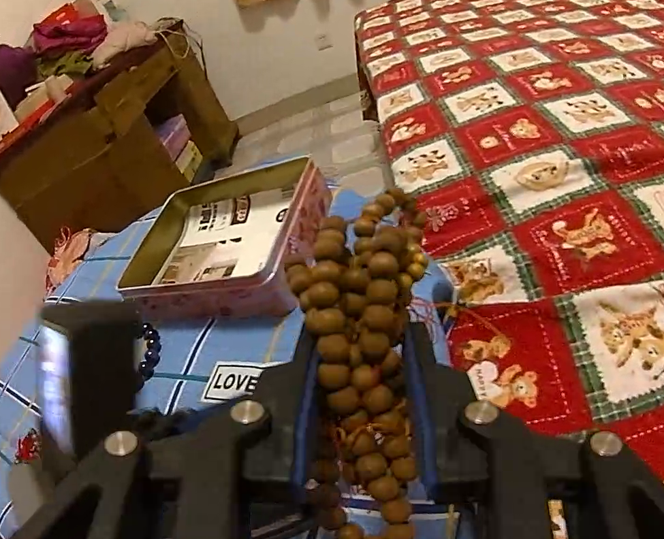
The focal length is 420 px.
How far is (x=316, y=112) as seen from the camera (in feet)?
7.107

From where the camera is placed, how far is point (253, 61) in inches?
81.20

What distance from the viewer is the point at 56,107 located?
3.342ft

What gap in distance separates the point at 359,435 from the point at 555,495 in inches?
2.24

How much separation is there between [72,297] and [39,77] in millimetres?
1281

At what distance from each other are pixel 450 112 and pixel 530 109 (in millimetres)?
103

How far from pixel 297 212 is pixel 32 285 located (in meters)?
1.488

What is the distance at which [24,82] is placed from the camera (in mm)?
1127

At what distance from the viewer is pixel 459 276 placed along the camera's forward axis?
0.289 metres

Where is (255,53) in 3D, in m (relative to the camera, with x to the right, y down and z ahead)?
(-0.437, -1.163, 2.028)

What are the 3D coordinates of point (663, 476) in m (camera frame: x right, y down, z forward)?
(0.160, 0.110, 0.139)

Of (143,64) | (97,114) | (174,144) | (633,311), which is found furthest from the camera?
(174,144)

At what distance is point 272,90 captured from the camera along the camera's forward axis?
2191 mm

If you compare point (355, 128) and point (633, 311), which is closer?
point (633, 311)

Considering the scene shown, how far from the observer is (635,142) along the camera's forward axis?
0.295 m

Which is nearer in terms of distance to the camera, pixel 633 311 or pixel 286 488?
pixel 286 488

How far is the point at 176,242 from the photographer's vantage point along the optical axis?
0.477m

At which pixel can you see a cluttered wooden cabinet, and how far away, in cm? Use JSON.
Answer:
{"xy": [99, 145], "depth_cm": 113.9}
